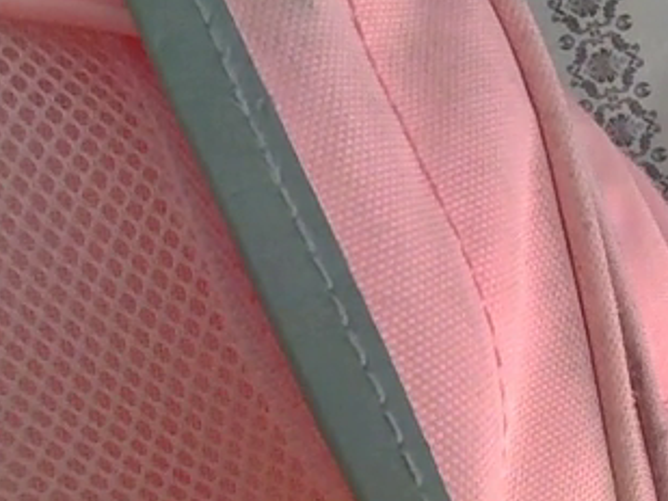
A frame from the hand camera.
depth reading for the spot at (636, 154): 0.754 metres
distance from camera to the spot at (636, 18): 0.720 metres
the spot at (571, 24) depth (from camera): 0.757 metres
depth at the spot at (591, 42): 0.750 metres
